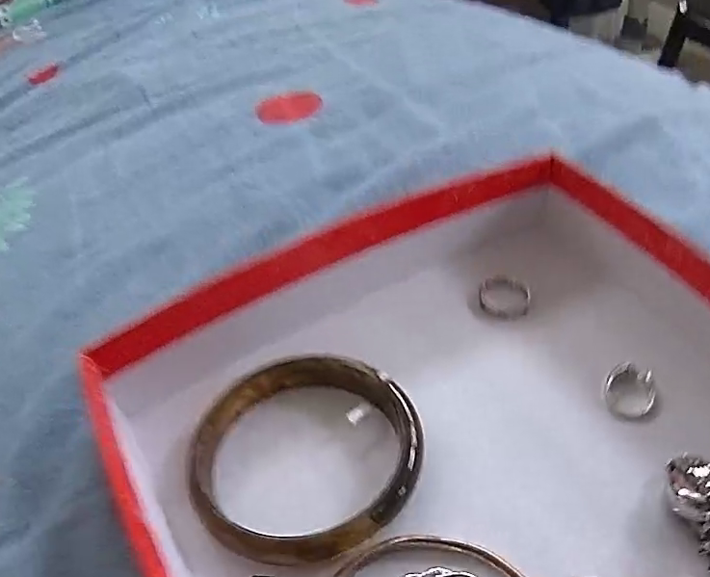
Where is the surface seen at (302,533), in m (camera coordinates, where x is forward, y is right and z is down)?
(0.165, -0.017, 0.072)

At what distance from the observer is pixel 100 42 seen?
629mm

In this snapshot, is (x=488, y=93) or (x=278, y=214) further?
(x=488, y=93)

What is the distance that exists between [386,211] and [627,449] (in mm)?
121

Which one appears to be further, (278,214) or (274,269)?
(278,214)

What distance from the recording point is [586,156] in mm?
298

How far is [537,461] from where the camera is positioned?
0.176 metres

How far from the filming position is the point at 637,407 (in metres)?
0.186

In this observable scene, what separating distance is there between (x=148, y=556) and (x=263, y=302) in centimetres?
10.5

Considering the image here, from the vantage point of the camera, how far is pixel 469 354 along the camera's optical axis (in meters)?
0.212

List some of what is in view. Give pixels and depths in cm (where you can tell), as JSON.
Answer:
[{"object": "brown bangle", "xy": [302, 468]}, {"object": "silver watch", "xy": [709, 534], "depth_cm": 14.6}, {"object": "red-rimmed white tray", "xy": [101, 370], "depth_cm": 19.0}]

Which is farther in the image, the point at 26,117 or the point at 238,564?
the point at 26,117

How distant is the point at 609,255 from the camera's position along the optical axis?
0.230m

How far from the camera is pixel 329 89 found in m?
0.402

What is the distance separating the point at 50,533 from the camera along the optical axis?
0.168 m

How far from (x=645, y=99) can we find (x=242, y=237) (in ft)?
0.924

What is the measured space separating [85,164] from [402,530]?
13.20 inches

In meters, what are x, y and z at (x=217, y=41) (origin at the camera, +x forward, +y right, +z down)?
(0.533, -0.135, -0.244)
